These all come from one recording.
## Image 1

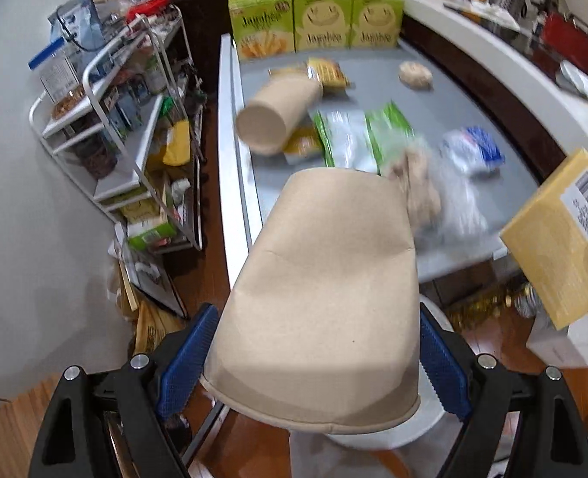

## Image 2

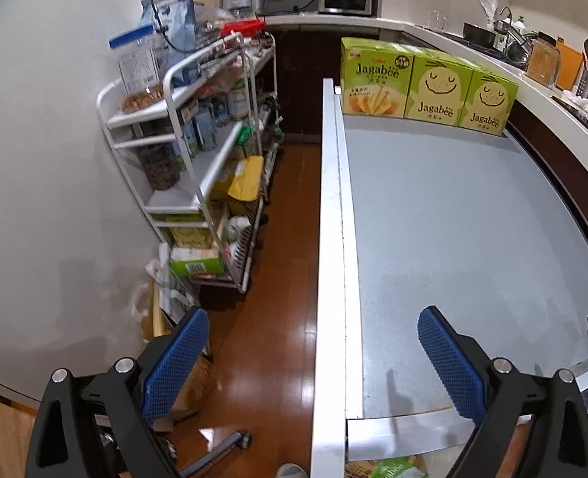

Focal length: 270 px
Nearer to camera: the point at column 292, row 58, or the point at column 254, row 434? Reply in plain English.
Closer: the point at column 254, row 434
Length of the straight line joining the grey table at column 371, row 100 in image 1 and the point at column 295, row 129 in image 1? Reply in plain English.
The distance is about 13.9 cm.
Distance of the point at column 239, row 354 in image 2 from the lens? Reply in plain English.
The point at column 239, row 354 in image 2 sits about 84.6 cm away.
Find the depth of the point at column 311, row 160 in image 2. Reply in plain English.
Somewhere near 151.0 cm.
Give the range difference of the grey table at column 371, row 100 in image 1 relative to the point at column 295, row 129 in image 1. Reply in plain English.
The grey table at column 371, row 100 in image 1 sits 5.8 cm further back.
